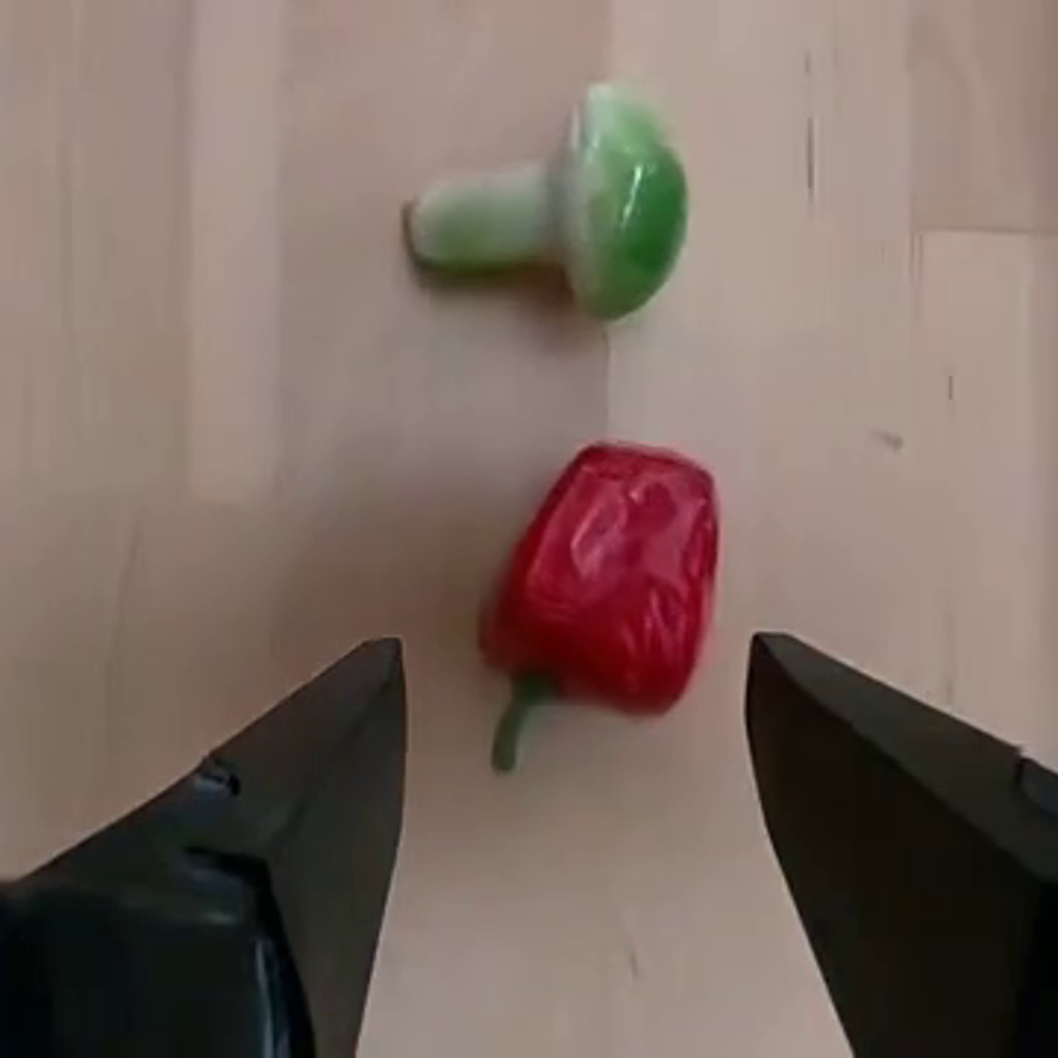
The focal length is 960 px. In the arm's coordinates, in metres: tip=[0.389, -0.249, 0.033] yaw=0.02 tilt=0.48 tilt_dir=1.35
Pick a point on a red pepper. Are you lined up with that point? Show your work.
Red pepper: at (609, 577)
Going straight down, the gripper lands at: (550, 688)
Error right in the picture ≈ 0.006 m
Error up in the picture ≈ 0.013 m
Picture right, in the arm's axes = (cos(yaw), sin(yaw)) = (cos(0.02), sin(0.02)) = (1.000, 0.020)
Picture up, in the arm's axes = (-sin(yaw), cos(yaw)) = (-0.020, 1.000)
Move = error right × picture right + error up × picture up = 0.006 × (1.000, 0.020) + 0.013 × (-0.020, 1.000) = (0.006, 0.013) m
New position = tip + move = (0.389, -0.249) + (0.006, 0.013) = (0.395, -0.236) m
Distance to move = √(0.006² + 0.013²) = 0.014 m
Lined up (within 0.02 m)? 0.014 < 0.02, so yes
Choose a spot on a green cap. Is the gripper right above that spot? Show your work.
Green cap: at (577, 216)
Going straight down, the gripper lands at: (550, 688)
Error right in the picture ≈ 0.002 m
Error up in the picture ≈ 0.057 m
Picture right, in the arm's axes = (cos(yaw), sin(yaw)) = (cos(0.02), sin(0.02)) = (1.000, 0.020)
Picture up, in the arm's axes = (-sin(yaw), cos(yaw)) = (-0.020, 1.000)
Move = error right × picture right + error up × picture up = 0.002 × (1.000, 0.020) + 0.057 × (-0.020, 1.000) = (0.001, 0.057) m
New position = tip + move = (0.389, -0.249) + (0.001, 0.057) = (0.390, -0.192) m
Distance to move = √(0.001² + 0.057²) = 0.057 m
Lined up (within 0.02 m)? 0.057 ≥ 0.02, so no
